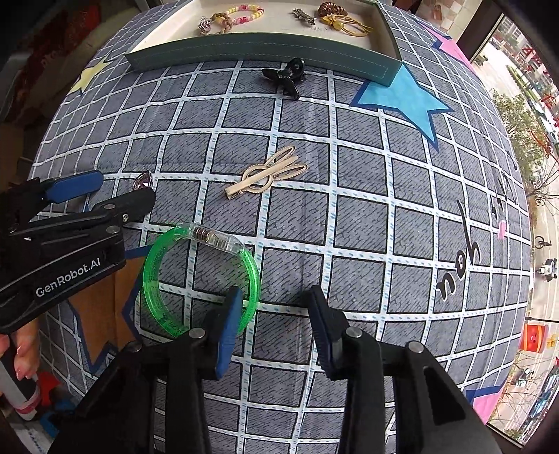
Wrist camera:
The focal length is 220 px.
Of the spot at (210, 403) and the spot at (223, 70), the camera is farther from the spot at (223, 70).
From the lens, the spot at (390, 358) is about 6.4 centimeters away.
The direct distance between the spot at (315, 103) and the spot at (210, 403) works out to 24.4 centimeters.
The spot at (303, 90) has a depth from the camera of 14.5 centimeters.
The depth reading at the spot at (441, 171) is 13.3 centimeters.
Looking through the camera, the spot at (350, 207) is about 13.1 centimeters away.
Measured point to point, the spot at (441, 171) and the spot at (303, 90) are 13.4 centimeters apart.
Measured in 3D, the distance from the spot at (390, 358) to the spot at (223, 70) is 24.0 centimeters.
